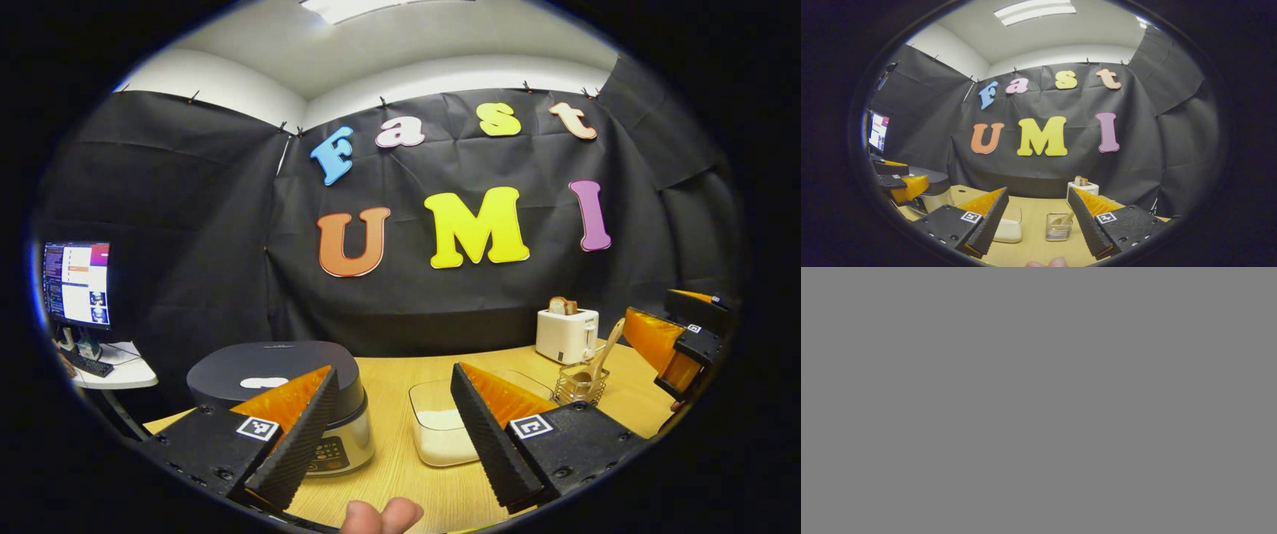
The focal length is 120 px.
the point at (1011, 190) camera depth: 829 millimetres
distant one of the point at (1131, 171), the point at (951, 163): the point at (951, 163)
less depth (the point at (1123, 167) vs the point at (953, 88)): the point at (1123, 167)
